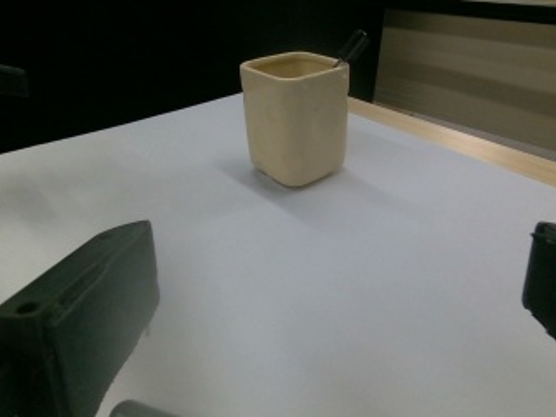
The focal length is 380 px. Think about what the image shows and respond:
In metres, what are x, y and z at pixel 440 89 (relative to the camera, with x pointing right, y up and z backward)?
(0.651, 0.477, -1.463)

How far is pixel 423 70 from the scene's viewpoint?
148.2cm

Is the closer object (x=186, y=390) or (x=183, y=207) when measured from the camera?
(x=186, y=390)

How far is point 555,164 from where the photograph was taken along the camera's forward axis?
42.0cm

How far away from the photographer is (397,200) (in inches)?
13.51

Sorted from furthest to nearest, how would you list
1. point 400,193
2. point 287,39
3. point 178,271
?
point 287,39
point 400,193
point 178,271

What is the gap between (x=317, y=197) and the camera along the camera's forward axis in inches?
14.09

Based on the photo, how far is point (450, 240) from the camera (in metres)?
0.292

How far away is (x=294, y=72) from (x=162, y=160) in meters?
0.179

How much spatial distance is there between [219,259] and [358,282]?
0.107 metres

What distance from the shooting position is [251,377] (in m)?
0.211

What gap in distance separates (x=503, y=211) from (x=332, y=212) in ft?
0.493

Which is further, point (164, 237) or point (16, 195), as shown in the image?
point (16, 195)

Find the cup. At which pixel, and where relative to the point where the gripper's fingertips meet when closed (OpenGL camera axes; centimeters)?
(297, 117), offset (0.1, 8.5, -21.4)

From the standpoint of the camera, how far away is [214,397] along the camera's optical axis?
0.203 meters

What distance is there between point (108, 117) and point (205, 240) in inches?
24.10

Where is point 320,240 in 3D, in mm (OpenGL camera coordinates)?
(35, -26, -305)

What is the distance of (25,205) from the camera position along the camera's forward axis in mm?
378
